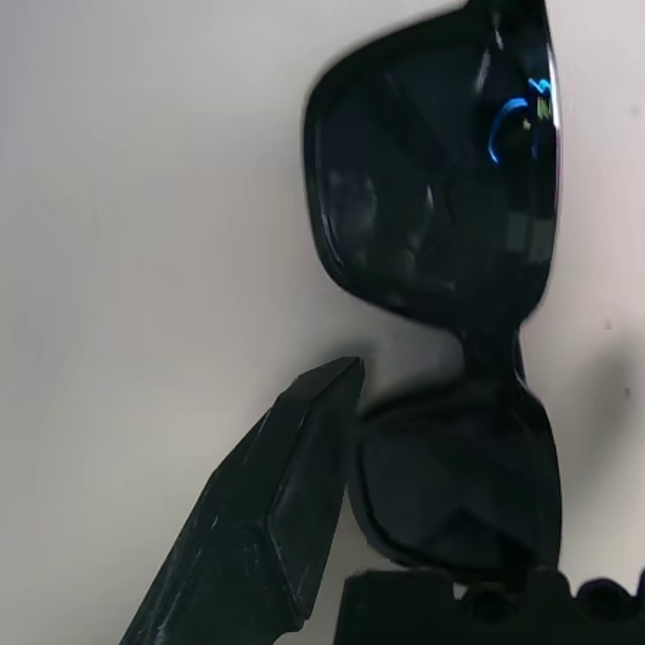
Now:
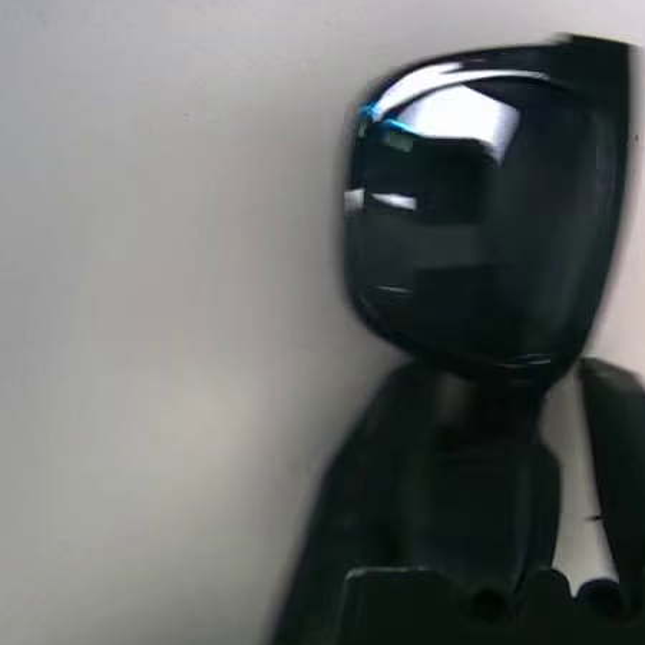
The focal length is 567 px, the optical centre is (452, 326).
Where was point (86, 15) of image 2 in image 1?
out of view
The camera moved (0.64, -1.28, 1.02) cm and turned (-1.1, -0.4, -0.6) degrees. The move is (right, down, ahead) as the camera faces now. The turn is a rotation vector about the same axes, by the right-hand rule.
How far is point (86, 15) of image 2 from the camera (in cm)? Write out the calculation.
In image 1: out of view, so can't triangulate
Depth by eye ~ 9.2 cm
